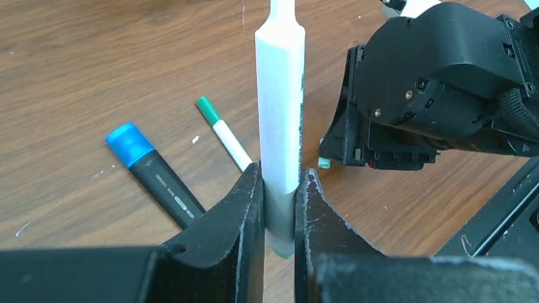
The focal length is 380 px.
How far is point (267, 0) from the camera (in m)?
0.456
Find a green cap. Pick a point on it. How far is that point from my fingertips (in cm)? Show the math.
Where the fingertips would meet: at (282, 174), depth: about 14.8 cm
Green cap: at (204, 104), depth: about 36.3 cm
Forward = object depth - fingertip depth = 36.3 - 14.8 = 21.5 cm
Right of the fingertips: about -8.8 cm
Down from the fingertips: about -3.2 cm
Total distance = sqrt(forward^2 + right^2 + down^2) = sqrt(21.5^2 + (-8.8)^2 + (-3.2)^2) = 23.5 cm
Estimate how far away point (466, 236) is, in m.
0.426
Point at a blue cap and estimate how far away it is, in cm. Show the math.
Location: (127, 142)
Edge pixels: (117, 128), (139, 157)
Size in pixels = sqrt((139 - 117)^2 + (157 - 128)^2) = 36 px
Actual size: about 3.2 cm
Depth = focal length * actual size / size in pixels = 380 * 3.2 / 36 = 33.8 cm
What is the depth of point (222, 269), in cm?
5.8
